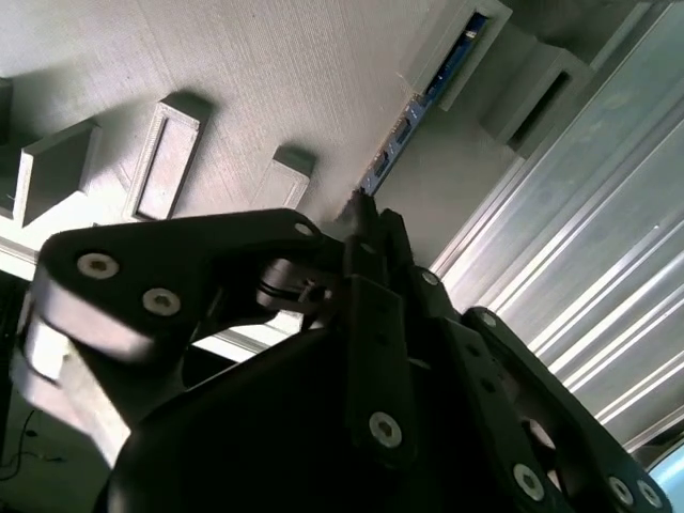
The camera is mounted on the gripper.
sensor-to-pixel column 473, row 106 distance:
16.7 cm
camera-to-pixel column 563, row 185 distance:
19.0 cm
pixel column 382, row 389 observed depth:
7.4 cm
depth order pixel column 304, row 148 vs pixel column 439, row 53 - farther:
pixel column 304, row 148
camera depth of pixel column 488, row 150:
17.7 cm
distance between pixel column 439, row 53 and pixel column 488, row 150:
5.4 cm
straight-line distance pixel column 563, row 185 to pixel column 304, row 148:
11.8 cm
